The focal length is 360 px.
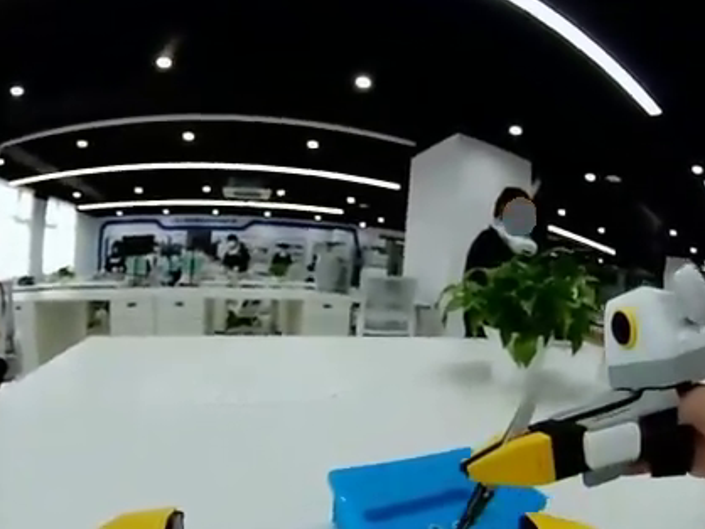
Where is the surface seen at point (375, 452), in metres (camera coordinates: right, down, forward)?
(0.030, 0.239, 0.410)

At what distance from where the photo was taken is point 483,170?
3.309 metres

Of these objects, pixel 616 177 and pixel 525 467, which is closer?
pixel 525 467

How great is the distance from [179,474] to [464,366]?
77.9 centimetres

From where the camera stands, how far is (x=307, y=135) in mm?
4242

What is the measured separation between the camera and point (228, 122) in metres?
3.749

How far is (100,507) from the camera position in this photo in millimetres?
216

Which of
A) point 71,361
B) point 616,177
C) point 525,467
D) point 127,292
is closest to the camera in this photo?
point 525,467

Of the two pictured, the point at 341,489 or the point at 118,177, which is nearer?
the point at 341,489

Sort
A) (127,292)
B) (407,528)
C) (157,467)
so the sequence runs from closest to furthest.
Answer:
1. (407,528)
2. (157,467)
3. (127,292)

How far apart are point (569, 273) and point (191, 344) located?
1.001 metres

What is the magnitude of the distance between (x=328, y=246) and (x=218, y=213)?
177.9 centimetres

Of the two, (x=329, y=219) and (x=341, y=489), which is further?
(x=329, y=219)

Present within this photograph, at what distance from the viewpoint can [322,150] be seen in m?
4.675

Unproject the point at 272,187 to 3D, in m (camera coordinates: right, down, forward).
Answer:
(-1.188, -1.191, 5.220)

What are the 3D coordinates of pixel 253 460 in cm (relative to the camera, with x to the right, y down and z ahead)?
(-11.9, 22.6, 36.1)

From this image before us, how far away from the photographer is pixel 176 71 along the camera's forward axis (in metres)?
2.588

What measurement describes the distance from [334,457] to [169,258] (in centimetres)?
534.5

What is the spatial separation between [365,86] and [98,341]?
9.820ft

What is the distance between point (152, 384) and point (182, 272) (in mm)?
4900

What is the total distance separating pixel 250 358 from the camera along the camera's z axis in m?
0.839

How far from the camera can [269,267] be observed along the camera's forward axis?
5.129 m

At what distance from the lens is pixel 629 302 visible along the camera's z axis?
175 mm
